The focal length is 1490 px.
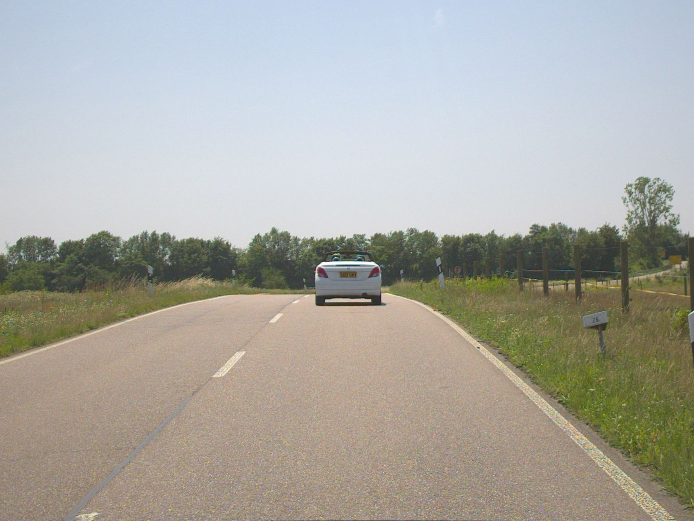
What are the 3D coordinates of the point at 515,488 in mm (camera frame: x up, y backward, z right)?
(-1350, -8853, 1004)

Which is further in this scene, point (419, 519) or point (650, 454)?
point (650, 454)

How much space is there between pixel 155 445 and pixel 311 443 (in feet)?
3.66

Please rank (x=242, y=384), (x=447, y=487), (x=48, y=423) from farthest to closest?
(x=242, y=384)
(x=48, y=423)
(x=447, y=487)

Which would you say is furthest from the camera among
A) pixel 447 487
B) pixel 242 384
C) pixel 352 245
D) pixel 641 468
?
pixel 352 245

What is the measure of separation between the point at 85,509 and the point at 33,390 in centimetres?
678

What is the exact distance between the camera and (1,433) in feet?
37.7

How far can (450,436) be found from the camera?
11077 millimetres

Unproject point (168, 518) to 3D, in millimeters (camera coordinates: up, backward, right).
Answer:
(-1354, -7895, -948)

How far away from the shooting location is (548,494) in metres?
8.70

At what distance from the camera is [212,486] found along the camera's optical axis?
8835 mm

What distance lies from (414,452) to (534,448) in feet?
2.81

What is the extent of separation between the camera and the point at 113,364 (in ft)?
58.4

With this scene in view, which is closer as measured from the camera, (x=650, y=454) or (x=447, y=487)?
(x=447, y=487)

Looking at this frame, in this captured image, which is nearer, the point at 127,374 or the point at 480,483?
the point at 480,483

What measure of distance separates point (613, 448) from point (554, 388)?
3886 mm

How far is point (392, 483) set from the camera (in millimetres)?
8930

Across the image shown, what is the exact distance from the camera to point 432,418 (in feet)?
39.8

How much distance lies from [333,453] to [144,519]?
8.13ft

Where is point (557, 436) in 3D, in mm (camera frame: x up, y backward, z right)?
(-1310, -11109, 1576)

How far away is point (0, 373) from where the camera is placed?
669 inches

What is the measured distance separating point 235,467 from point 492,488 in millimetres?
1742

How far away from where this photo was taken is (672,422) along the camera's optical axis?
1015 centimetres
